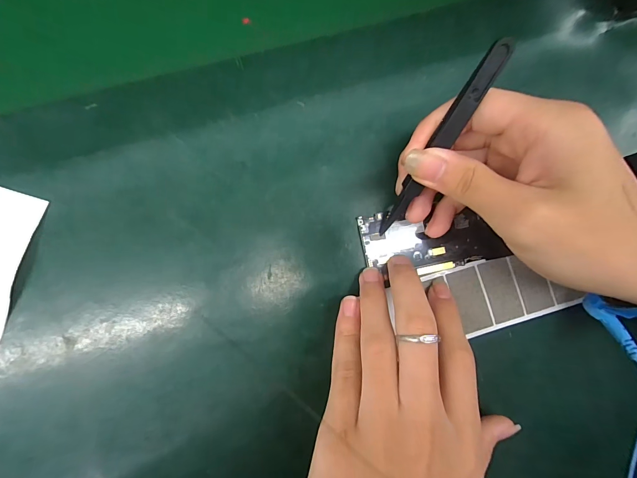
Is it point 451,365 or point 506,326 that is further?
point 506,326

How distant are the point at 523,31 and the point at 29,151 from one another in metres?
0.333

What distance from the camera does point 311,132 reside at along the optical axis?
0.689ft

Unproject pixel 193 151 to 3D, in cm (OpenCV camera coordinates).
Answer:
(-8.1, -5.6, 20.6)

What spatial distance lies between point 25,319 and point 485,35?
34.5 cm

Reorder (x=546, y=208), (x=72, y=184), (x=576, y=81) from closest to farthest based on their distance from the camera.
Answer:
(x=546, y=208) → (x=72, y=184) → (x=576, y=81)

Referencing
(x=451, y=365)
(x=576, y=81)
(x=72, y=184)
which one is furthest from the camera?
(x=576, y=81)

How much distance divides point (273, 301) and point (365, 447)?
0.312 feet

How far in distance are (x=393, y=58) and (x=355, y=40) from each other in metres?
0.029

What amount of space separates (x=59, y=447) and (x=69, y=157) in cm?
17.9

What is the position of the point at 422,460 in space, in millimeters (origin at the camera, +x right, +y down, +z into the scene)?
(44, 94, 136)

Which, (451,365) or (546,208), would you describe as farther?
(451,365)

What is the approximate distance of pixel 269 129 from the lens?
0.684 feet

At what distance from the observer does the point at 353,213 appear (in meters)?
0.208

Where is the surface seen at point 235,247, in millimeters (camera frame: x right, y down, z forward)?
(-53, 5, 204)

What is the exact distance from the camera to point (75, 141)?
7.93 inches

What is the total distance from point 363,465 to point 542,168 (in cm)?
15.4

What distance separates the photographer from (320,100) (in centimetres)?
21.1

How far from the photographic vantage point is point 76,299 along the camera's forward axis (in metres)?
0.199

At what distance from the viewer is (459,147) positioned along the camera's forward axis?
18.7cm

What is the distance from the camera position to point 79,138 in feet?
0.661

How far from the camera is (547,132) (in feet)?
0.462

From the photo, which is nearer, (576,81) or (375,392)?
(375,392)
